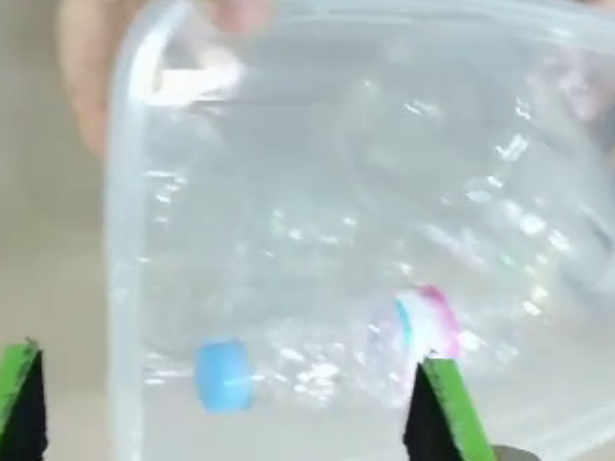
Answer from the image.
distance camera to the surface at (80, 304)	38 cm.
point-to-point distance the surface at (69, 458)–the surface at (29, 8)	27 cm.
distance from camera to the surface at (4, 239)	35 cm.
